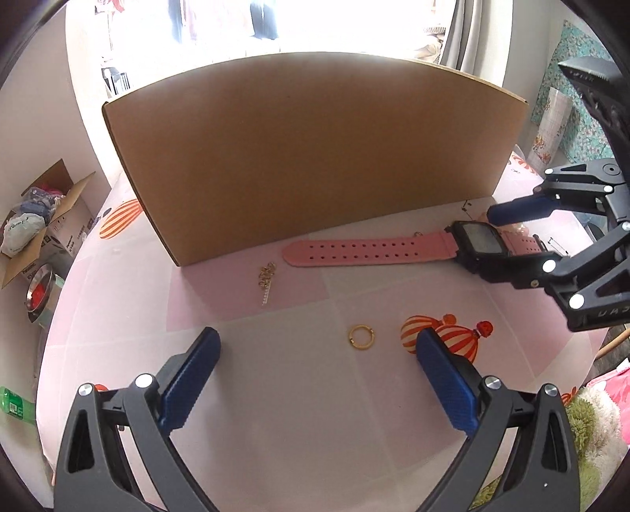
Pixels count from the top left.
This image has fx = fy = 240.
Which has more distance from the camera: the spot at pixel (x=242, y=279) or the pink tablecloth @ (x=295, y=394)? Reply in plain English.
Of the pink tablecloth @ (x=295, y=394) and the spot at pixel (x=242, y=279), the one sitting further away is the spot at pixel (x=242, y=279).

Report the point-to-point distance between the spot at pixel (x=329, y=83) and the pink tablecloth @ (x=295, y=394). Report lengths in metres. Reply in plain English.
Between the spot at pixel (x=329, y=83) and the pink tablecloth @ (x=295, y=394), the distance is 0.150 m.

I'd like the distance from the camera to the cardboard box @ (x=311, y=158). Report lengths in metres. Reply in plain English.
In camera coordinates, the cardboard box @ (x=311, y=158) has a depth of 0.124 m.

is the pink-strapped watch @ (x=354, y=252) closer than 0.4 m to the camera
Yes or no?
yes

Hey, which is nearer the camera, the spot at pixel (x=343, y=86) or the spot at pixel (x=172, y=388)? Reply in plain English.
Out of the spot at pixel (x=343, y=86) and the spot at pixel (x=172, y=388), closest to the camera is the spot at pixel (x=172, y=388).

